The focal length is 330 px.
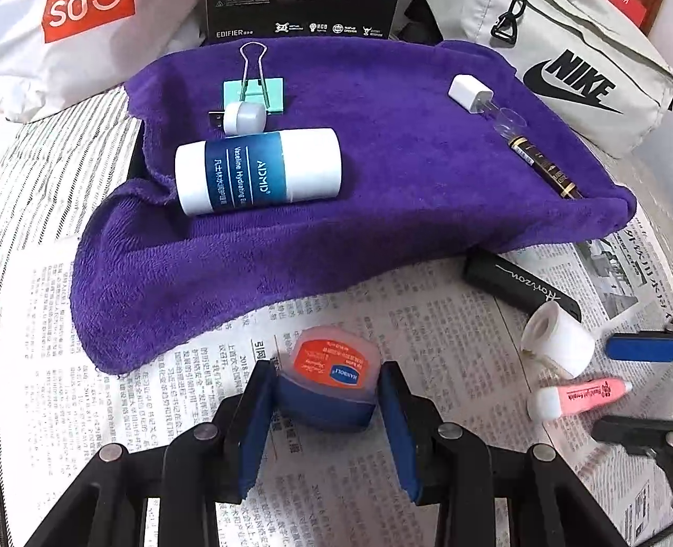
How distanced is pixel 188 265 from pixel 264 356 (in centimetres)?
4.9

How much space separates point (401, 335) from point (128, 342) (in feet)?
0.385

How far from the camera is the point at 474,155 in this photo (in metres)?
0.212

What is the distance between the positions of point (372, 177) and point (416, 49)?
0.176 metres

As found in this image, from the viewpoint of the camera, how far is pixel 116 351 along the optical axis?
109 mm

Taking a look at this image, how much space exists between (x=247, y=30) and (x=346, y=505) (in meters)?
0.405

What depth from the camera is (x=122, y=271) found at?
0.318 ft

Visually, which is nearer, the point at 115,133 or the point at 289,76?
the point at 115,133

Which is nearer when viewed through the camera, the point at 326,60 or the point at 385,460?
the point at 385,460

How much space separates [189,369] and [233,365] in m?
0.019

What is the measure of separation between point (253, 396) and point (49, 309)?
124 mm

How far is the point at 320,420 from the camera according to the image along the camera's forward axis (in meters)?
0.104

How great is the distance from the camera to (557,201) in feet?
0.495

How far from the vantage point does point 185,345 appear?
125 millimetres

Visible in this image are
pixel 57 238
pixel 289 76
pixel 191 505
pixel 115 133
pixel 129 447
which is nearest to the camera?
pixel 191 505

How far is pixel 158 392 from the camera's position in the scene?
0.368 ft

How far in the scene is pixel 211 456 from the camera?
67 mm

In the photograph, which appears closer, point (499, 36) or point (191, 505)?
point (191, 505)

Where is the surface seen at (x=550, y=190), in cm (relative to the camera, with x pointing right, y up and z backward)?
(16.9, 6.7, -21.0)

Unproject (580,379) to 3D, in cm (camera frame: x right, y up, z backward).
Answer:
(13.9, -5.8, -13.7)

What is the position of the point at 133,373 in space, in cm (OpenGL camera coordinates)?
(-8.6, -4.2, -11.3)

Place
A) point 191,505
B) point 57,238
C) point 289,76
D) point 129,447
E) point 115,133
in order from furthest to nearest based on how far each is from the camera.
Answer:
1. point 289,76
2. point 115,133
3. point 57,238
4. point 129,447
5. point 191,505

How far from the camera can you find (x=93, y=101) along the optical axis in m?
0.214
